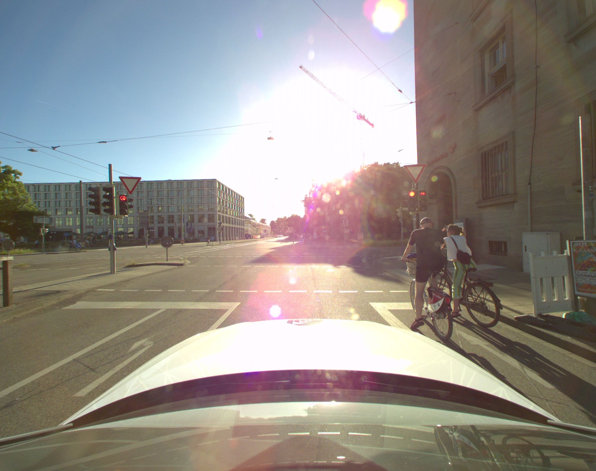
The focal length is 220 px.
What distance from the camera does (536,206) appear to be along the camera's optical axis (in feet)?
23.4

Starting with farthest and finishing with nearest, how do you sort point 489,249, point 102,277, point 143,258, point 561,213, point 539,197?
point 143,258 → point 489,249 → point 102,277 → point 539,197 → point 561,213

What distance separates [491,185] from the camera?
8.90 meters

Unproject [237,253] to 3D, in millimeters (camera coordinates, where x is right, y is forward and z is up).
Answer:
(-5565, 19186, -1627)

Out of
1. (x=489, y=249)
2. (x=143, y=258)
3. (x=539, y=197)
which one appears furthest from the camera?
(x=143, y=258)

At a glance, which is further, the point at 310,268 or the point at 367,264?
the point at 367,264

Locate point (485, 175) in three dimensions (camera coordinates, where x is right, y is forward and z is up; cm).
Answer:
(752, 916, 238)

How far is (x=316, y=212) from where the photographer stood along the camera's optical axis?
4634 centimetres

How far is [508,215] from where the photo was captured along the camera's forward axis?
8.13m

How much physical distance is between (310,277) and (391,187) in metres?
38.0

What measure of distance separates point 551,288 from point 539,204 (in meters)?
5.11

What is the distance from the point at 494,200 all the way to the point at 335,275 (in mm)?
6738

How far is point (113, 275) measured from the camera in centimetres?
868

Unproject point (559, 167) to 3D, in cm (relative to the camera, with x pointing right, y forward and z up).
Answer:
(748, 648, 191)

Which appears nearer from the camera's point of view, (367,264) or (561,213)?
(561,213)

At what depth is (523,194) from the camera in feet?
24.8

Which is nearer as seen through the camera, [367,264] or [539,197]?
[539,197]

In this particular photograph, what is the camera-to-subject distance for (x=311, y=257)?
603 inches

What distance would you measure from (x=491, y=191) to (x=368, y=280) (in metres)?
6.24

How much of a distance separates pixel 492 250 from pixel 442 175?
5.51m

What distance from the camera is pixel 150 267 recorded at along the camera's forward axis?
1055 cm

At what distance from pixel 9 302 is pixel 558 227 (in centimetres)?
1429

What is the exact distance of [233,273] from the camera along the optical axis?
909cm
